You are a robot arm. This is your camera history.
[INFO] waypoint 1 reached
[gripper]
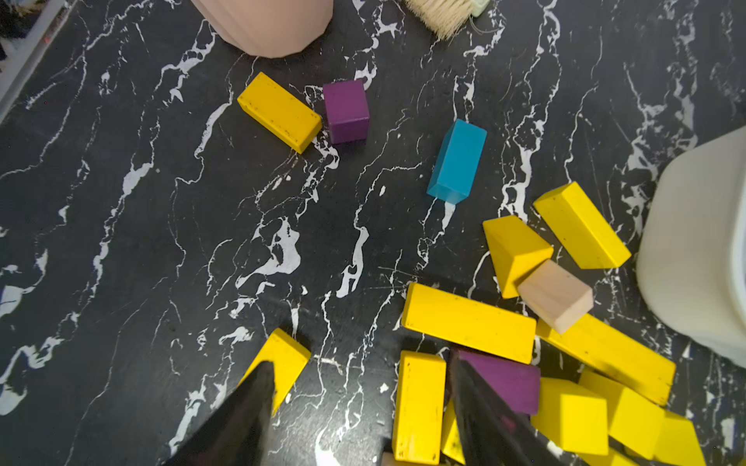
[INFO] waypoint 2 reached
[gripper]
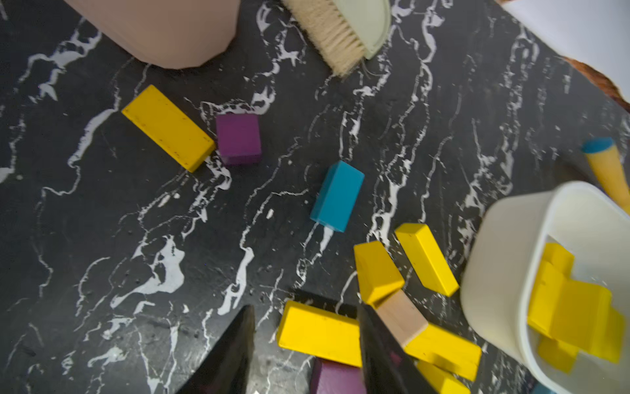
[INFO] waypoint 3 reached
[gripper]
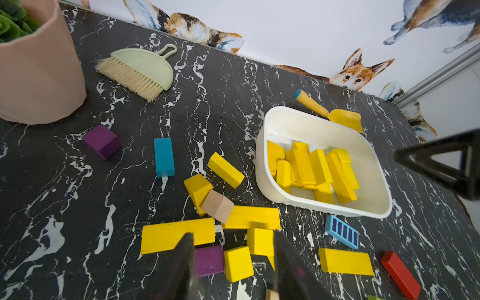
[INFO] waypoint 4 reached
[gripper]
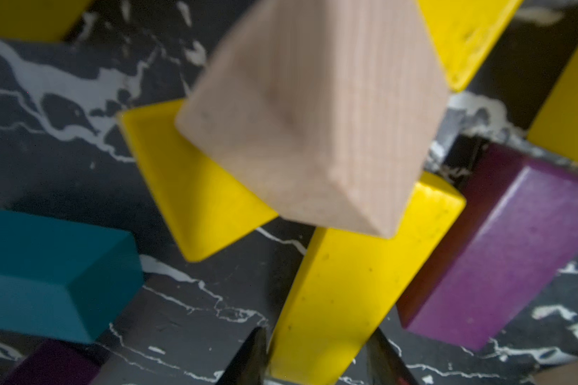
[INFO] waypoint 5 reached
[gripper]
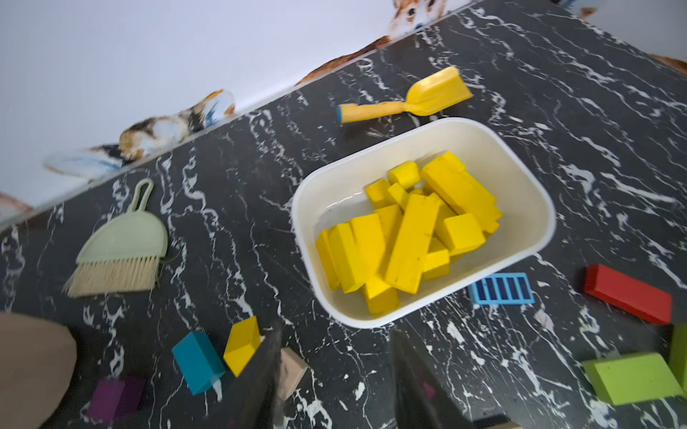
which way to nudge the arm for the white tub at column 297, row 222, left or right left
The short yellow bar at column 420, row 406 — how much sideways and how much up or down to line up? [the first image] It needs 3.6 centimetres right and 8.8 centimetres down.
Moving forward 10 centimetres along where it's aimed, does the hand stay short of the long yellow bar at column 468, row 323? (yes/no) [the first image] no
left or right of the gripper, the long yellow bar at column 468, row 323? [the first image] The long yellow bar at column 468, row 323? right.
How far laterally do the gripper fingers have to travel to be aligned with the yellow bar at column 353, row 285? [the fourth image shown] Looks like 1.0 centimetres right.
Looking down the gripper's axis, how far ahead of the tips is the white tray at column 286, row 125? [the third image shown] 25.5 centimetres from the fingertips.
